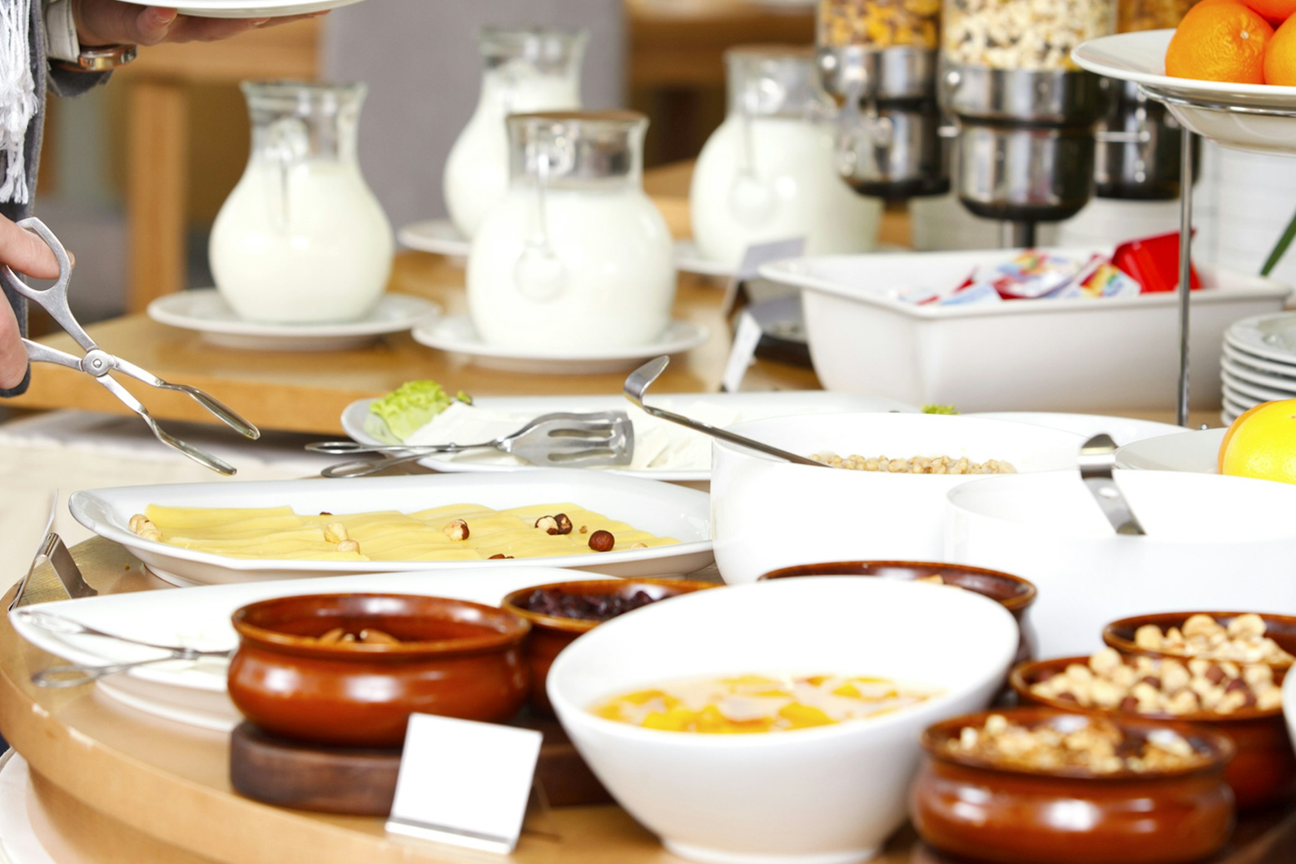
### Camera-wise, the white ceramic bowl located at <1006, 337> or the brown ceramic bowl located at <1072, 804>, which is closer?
The brown ceramic bowl.

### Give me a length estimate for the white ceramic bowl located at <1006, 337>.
Maybe 0.36 m.

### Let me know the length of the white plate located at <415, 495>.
Around 0.36 m, longest side.

